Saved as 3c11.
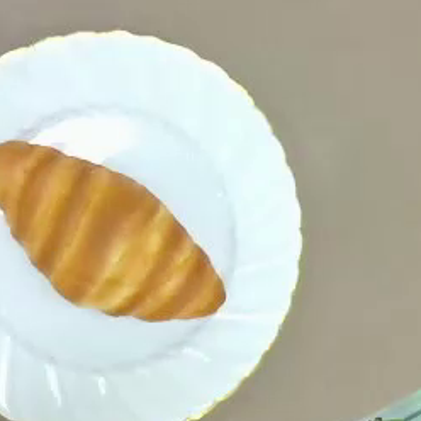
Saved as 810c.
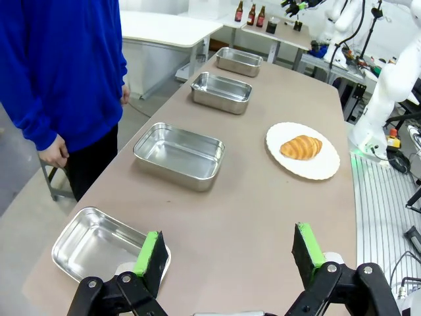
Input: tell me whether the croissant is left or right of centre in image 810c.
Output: Right.
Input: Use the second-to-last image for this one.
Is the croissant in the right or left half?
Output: Left.
